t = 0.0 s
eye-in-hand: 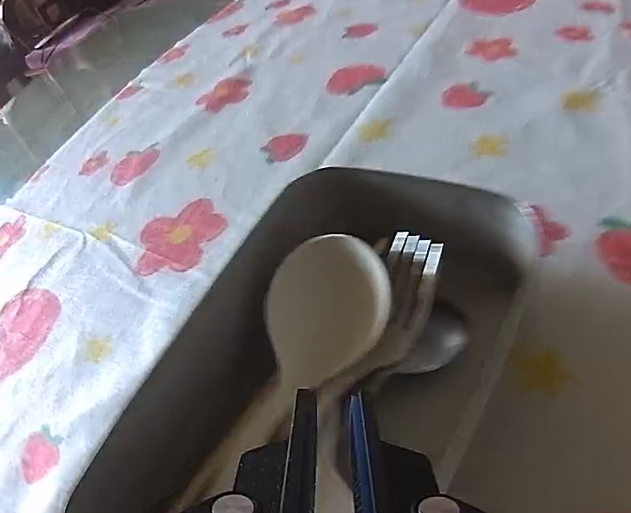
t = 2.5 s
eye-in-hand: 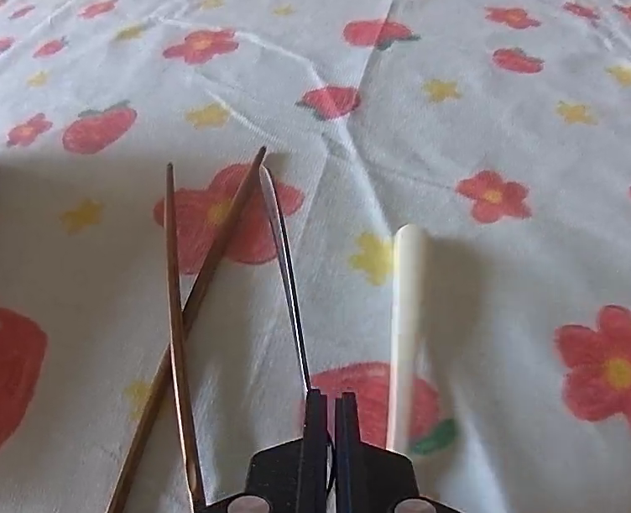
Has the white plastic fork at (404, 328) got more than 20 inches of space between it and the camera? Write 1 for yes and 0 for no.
0
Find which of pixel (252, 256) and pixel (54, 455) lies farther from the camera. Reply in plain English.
Comparing how far pixel (252, 256) and pixel (54, 455) are from the camera, the farther is pixel (252, 256).
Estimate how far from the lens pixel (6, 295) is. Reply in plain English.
Looking through the camera, pixel (6, 295) is about 8.4 inches away.
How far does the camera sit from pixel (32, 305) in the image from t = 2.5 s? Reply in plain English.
Pixel (32, 305) in the image from t = 2.5 s is at a depth of 8.2 inches.
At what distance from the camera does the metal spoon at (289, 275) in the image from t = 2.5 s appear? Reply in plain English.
The metal spoon at (289, 275) in the image from t = 2.5 s is at a depth of 8.2 inches.
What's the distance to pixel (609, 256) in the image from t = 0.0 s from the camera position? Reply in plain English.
The camera is separated from pixel (609, 256) in the image from t = 0.0 s by 9.1 inches.
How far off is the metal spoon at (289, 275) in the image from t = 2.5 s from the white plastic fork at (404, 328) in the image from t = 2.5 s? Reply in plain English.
As the crow flies, the white plastic fork at (404, 328) in the image from t = 2.5 s to the metal spoon at (289, 275) in the image from t = 2.5 s is 2.0 inches.
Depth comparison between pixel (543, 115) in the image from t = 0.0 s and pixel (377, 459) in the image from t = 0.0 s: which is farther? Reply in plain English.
Looking at pixel (543, 115) in the image from t = 0.0 s and pixel (377, 459) in the image from t = 0.0 s, the one further back is pixel (543, 115) in the image from t = 0.0 s.
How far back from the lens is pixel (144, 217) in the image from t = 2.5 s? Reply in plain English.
Along the camera's viewing axis, pixel (144, 217) in the image from t = 2.5 s is 9.4 inches out.
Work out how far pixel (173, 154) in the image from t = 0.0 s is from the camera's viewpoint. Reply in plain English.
The camera depth at pixel (173, 154) in the image from t = 0.0 s is 16.3 inches.
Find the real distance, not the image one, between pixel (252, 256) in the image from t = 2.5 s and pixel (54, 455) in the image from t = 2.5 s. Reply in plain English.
distance from pixel (252, 256) in the image from t = 2.5 s to pixel (54, 455) in the image from t = 2.5 s is roughly 4.5 inches
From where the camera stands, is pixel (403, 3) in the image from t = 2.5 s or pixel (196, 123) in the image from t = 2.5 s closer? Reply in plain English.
Weighing pixel (403, 3) in the image from t = 2.5 s against pixel (196, 123) in the image from t = 2.5 s for camera distance, the nearer is pixel (196, 123) in the image from t = 2.5 s.
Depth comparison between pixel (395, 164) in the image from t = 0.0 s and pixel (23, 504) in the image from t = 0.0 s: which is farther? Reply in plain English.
Measured from the camera, the farther of pixel (395, 164) in the image from t = 0.0 s and pixel (23, 504) in the image from t = 0.0 s is pixel (395, 164) in the image from t = 0.0 s.
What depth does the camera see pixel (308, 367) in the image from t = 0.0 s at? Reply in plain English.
The depth of pixel (308, 367) in the image from t = 0.0 s is 8.4 inches.
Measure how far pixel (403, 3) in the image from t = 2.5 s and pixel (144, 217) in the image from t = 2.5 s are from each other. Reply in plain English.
Pixel (403, 3) in the image from t = 2.5 s and pixel (144, 217) in the image from t = 2.5 s are 11.0 inches apart.
